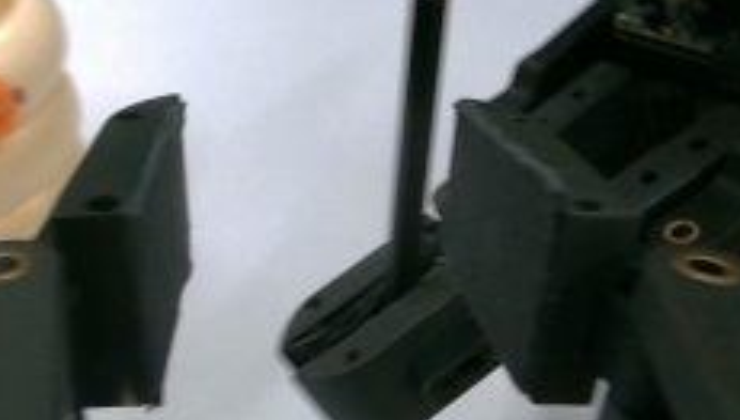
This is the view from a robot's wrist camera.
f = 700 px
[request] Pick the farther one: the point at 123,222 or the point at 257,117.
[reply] The point at 257,117
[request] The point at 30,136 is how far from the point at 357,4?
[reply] Approx. 10.6 inches
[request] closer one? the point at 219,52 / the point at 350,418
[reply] The point at 350,418
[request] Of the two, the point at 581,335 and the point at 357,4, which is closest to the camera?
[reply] The point at 581,335
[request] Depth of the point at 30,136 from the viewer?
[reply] Approx. 9.1 inches
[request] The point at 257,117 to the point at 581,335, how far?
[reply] Approx. 11.4 inches
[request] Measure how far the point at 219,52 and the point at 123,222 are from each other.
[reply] Approx. 13.1 inches
